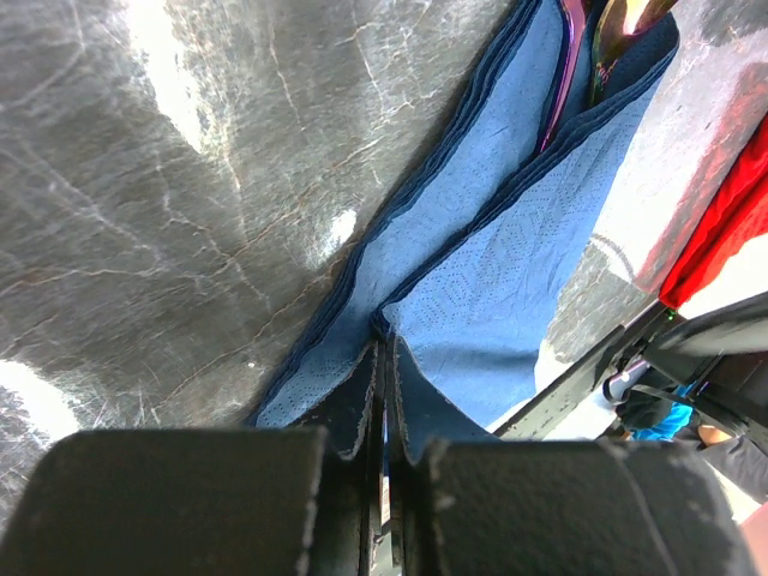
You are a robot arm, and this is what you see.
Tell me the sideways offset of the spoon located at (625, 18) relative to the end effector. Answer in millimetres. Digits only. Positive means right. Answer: +69
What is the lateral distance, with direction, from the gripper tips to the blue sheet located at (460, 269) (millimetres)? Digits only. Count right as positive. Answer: +23
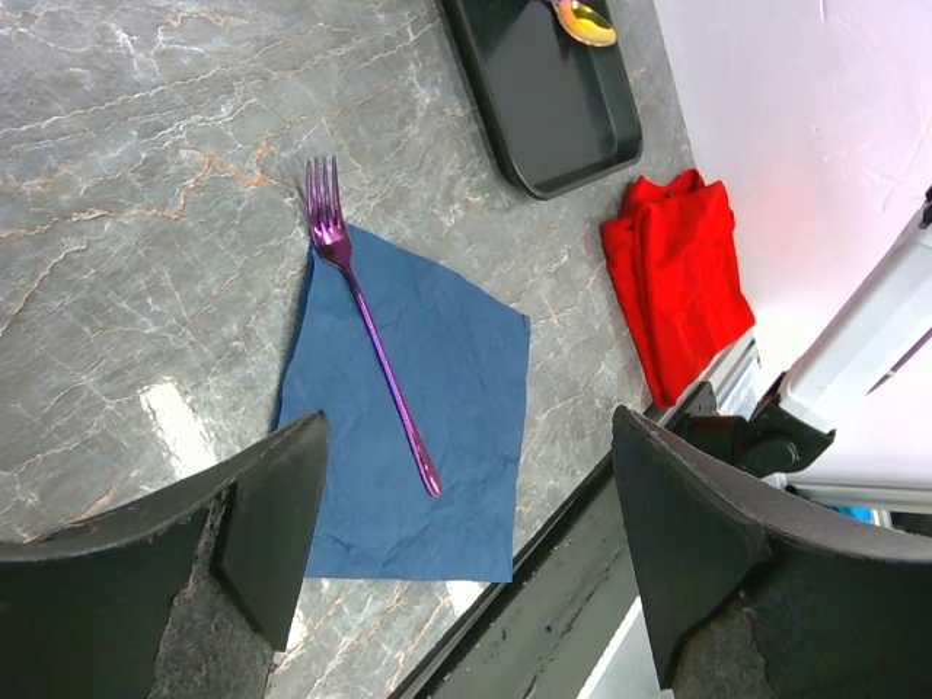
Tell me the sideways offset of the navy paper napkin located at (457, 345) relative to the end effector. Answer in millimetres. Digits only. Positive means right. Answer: -9
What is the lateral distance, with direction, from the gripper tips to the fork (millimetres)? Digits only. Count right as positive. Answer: -79
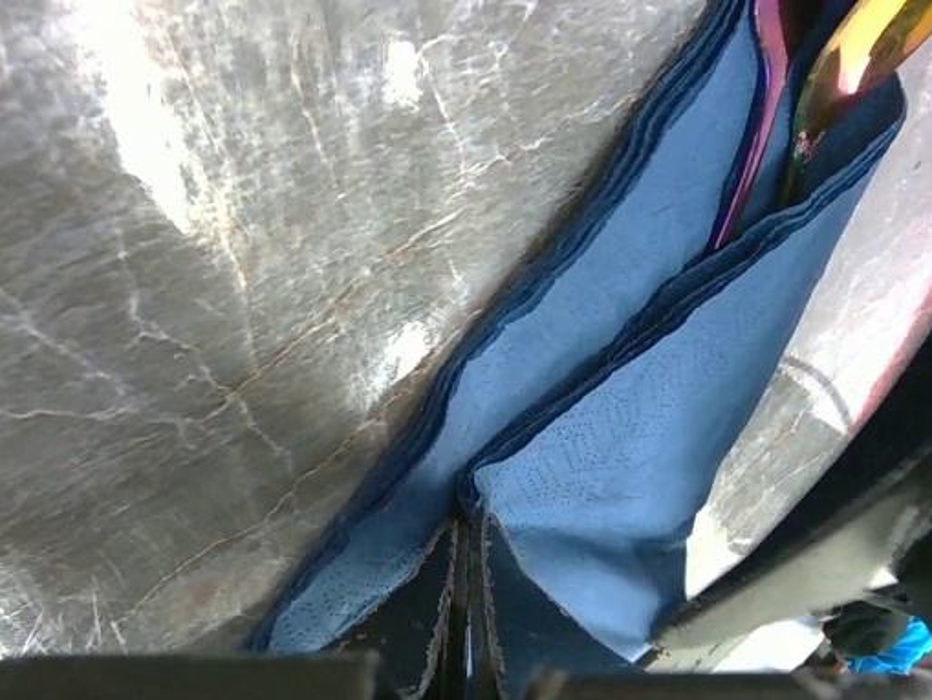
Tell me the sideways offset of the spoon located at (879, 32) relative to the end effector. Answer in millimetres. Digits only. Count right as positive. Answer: +74
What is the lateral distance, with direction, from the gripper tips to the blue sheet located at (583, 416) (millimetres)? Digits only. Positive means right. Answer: +23
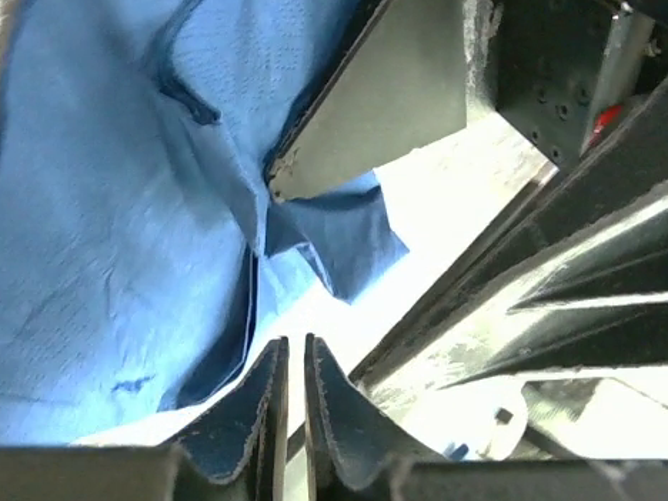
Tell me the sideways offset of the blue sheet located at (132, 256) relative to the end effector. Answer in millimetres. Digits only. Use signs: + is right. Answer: -42
